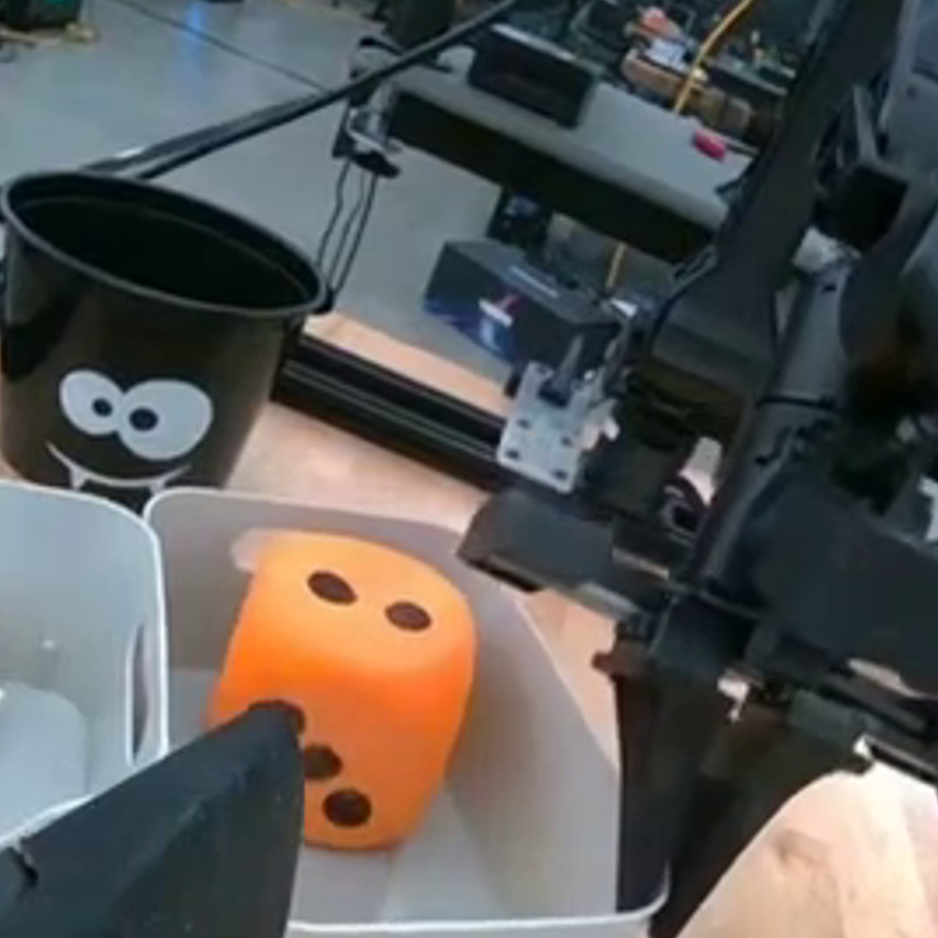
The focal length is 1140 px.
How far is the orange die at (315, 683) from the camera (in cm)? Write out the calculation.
Real span ≈ 7.9 cm
Edge pixels: (229, 655), (455, 730)
Apparent span = √((455 − 229)² + (730 − 655)²) = 238 px
Distance = focal length × real span / apparent span = 1140 × 7.9 / 238 = 37.8 cm
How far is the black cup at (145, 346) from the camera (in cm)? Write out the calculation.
Real span ≈ 11.8 cm
Edge pixels: (0, 307), (270, 381)
Apparent span = √((270 − 0)² + (381 − 307)²) = 280 px
Distance = focal length × real span / apparent span = 1140 × 11.8 / 280 = 48.0 cm
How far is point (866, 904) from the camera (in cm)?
49.6
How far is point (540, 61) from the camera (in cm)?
102.8
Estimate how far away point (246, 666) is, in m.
0.37
